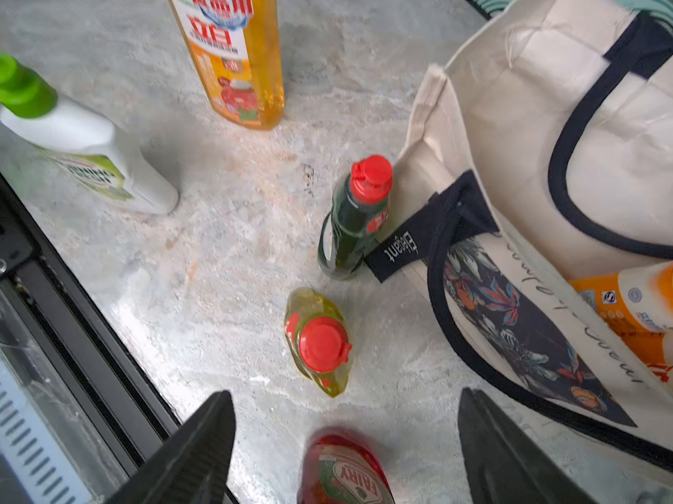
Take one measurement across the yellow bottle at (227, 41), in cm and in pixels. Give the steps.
Actual span ≈ 9.1 cm
Opposite edges: (187, 45), (278, 37)
Apparent span = sqrt((278 - 187)^2 + (45 - 37)^2) = 91 px
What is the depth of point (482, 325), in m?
0.35
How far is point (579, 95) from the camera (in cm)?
26.6
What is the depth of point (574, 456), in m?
0.37
